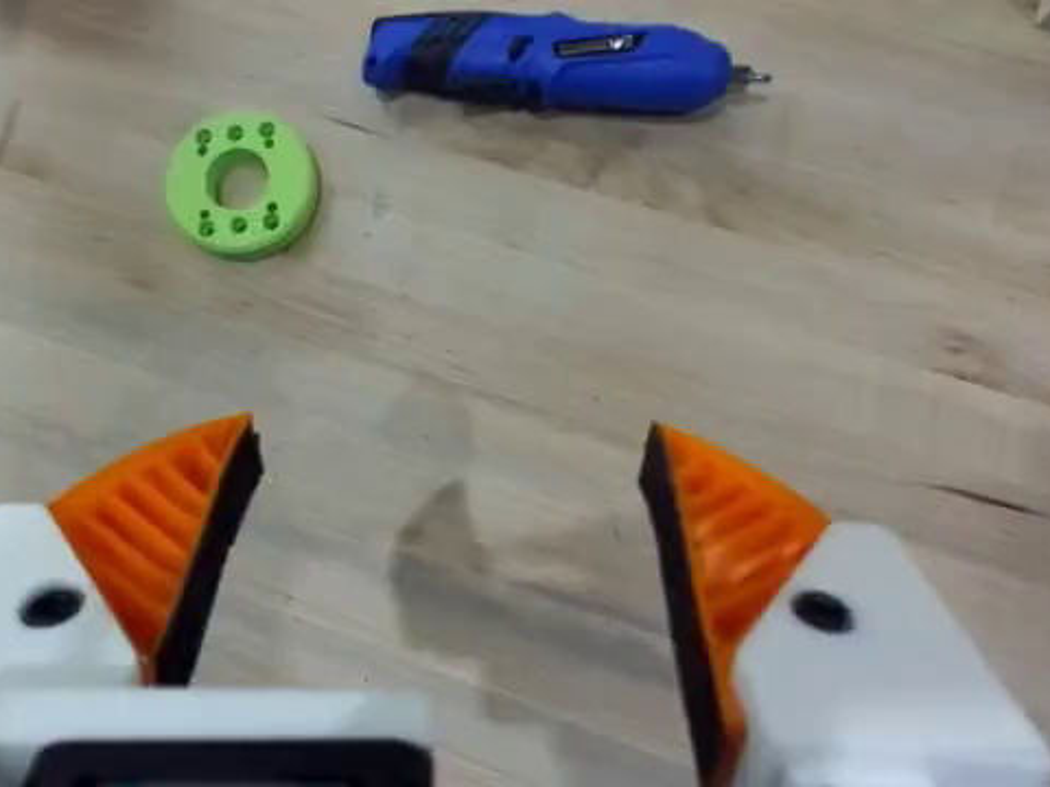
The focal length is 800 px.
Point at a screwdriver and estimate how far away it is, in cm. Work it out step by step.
Location: (554, 62)
Edge pixels: (364, 53), (757, 72)
Size in the image = sqrt((757 - 364)^2 + (72 - 53)^2) = 393 px
Real size: about 22.8 cm
Depth = focal length * real size / size in the image = 800 * 22.8 / 393 = 46.4 cm
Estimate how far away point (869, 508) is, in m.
0.425
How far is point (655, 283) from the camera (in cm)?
45.6
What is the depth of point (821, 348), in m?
0.441
